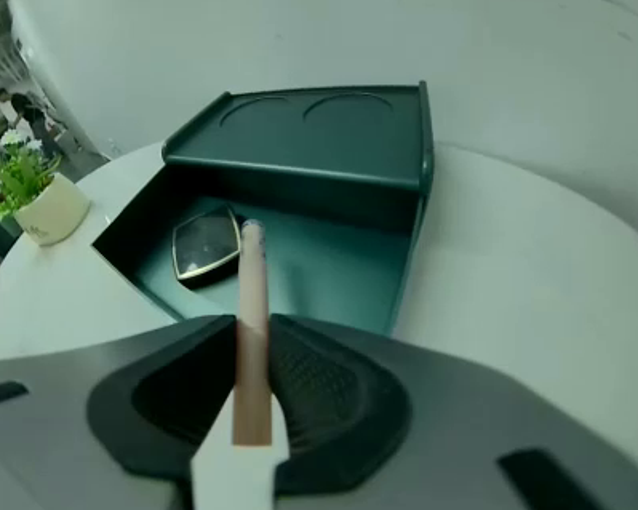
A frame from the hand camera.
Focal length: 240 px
Question: camera to the point at <352, 293> distance pls
Tell me briefly.
Answer: The camera depth at the point at <352, 293> is 0.181 meters.

Question: If I'm looking through this camera, how far away is the point at <382, 314>? Answer in a sentence.
Answer: The point at <382, 314> lies at roughly 0.171 meters from the camera.

Question: how far away is the point at <309, 51> from the camera in this shot
Answer in a sentence.
Answer: The point at <309, 51> appears at a camera distance of 0.226 meters.

Question: checking depth order, the point at <363, 122> or the point at <216, 66> nearer the camera? Answer in a sentence.
Answer: Between the point at <363, 122> and the point at <216, 66>, the one closer to the camera is the point at <363, 122>.

Question: What's the as-the-crow-flies distance from the point at <352, 293> to the point at <171, 37>? Answer in a sentence.
Answer: The point at <171, 37> lies at a distance from the point at <352, 293> of about 0.502 meters.

